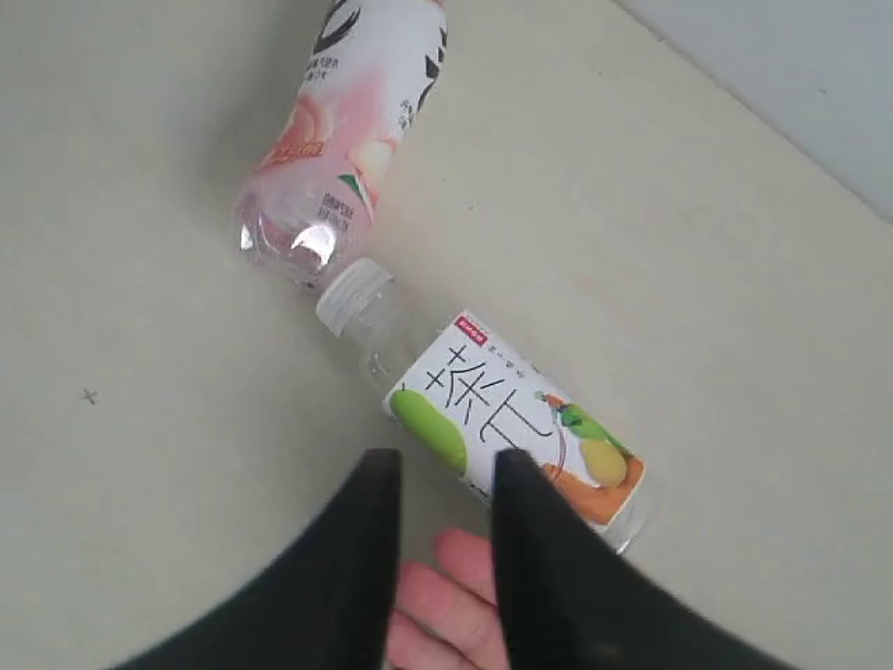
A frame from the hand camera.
The white-green bottle at x=518, y=425 sits on which side of the fingers, left or right?
Right
How far forward is the white-green bottle at x=518, y=425, measured from the fingertips along where the gripper points, in inches? No need to be exact.
7 inches
